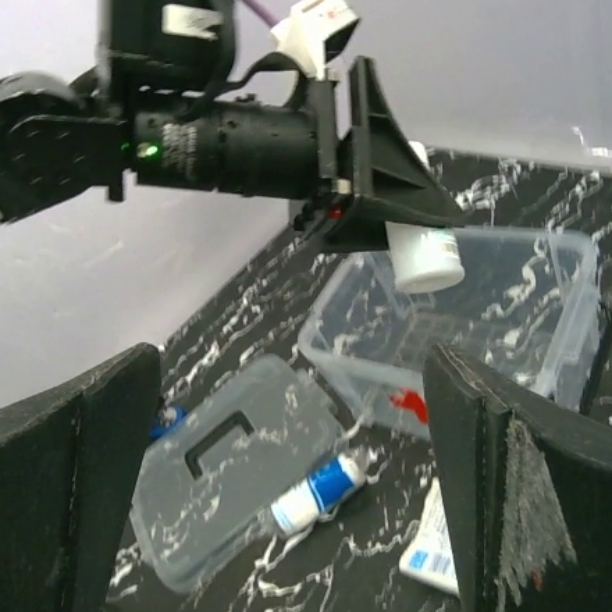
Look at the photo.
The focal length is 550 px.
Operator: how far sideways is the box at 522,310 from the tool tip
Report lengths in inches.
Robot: Right by 8 in
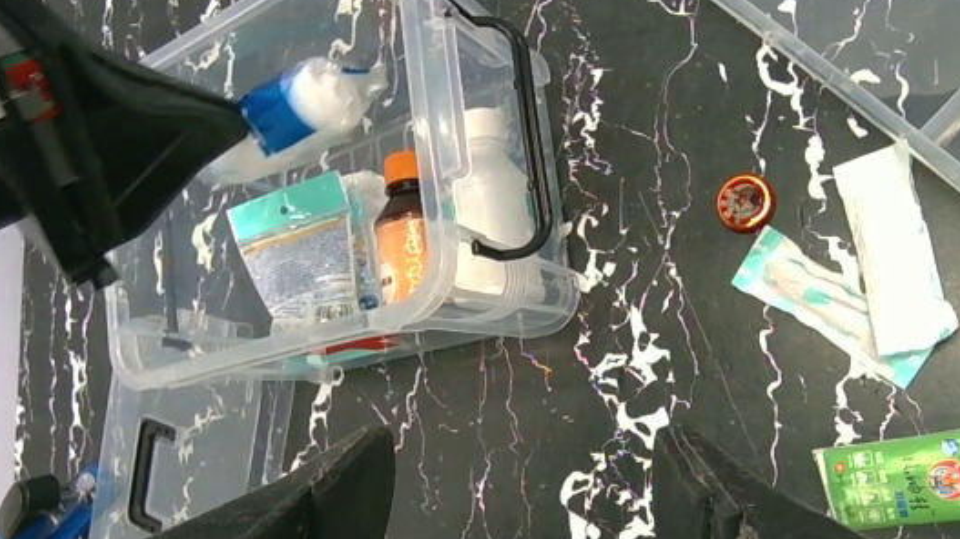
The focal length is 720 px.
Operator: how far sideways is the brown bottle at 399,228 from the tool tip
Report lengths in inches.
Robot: Left by 3 in
